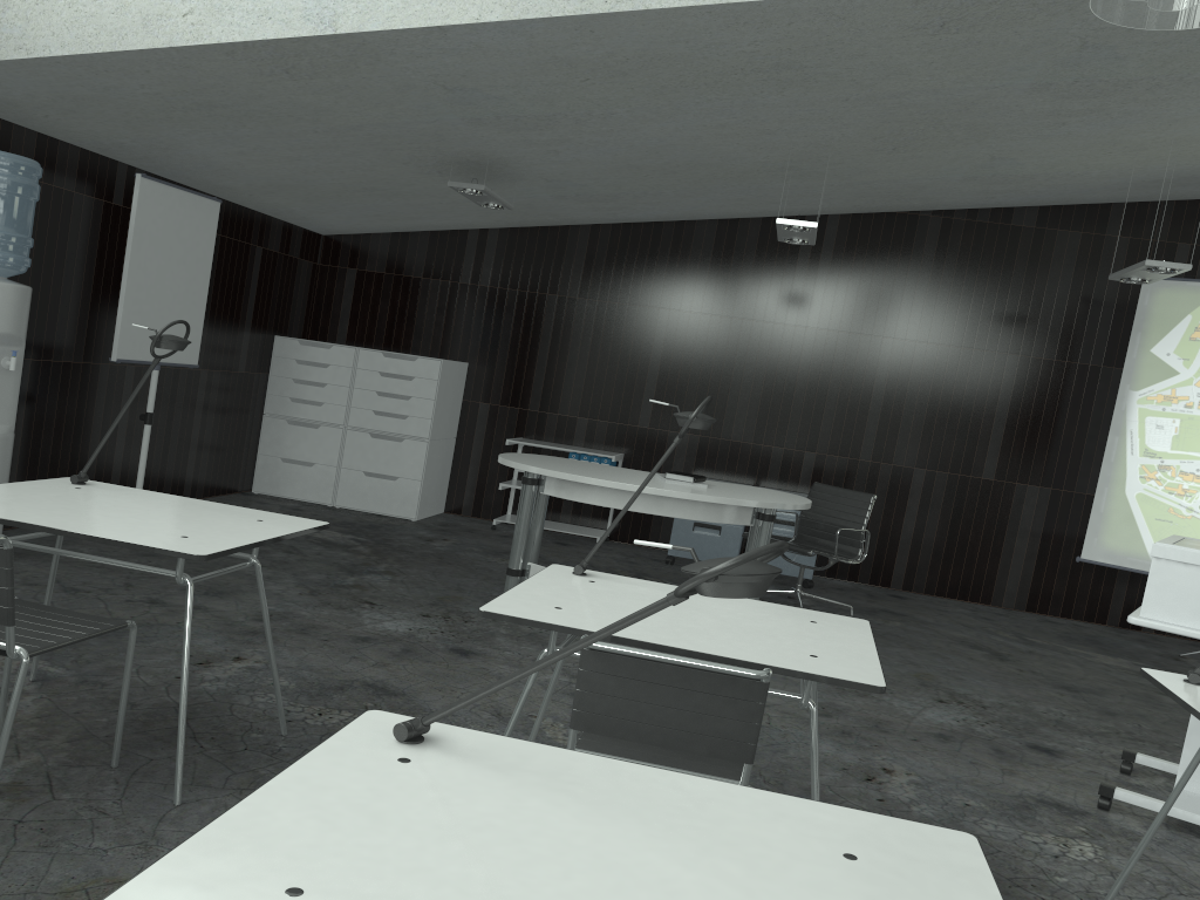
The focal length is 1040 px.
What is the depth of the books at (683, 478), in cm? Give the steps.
Edge pixels: (664, 476), (707, 479)
Actual size ≈ 21.4 cm
Size in pixels = sqrt((707 - 664)^2 + (479 - 476)^2) = 43 px
Distance = focal length * actual size / size in pixels = 1040 * 21.4 / 43 = 517.6 cm
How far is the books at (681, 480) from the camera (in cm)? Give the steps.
Edge pixels: (661, 475), (706, 480)
Actual size ≈ 23.0 cm
Size in pixels = sqrt((706 - 661)^2 + (480 - 475)^2) = 45 px
Distance = focal length * actual size / size in pixels = 1040 * 23.0 / 45 = 531.6 cm
